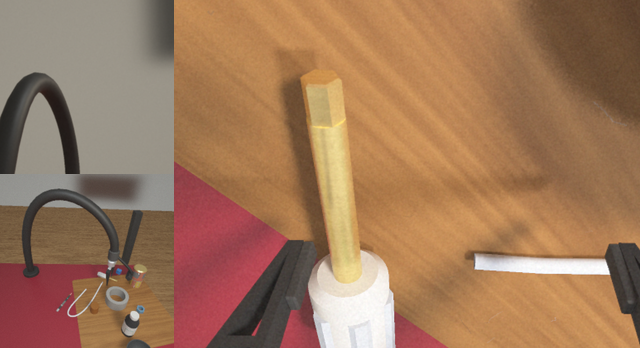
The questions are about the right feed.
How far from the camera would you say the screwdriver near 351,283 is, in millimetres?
134 mm
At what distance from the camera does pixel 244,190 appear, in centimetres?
13.7 cm
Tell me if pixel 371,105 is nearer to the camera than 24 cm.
yes
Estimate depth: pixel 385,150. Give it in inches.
4.8 in
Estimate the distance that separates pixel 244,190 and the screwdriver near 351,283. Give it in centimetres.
4.2 cm
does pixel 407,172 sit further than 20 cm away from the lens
no
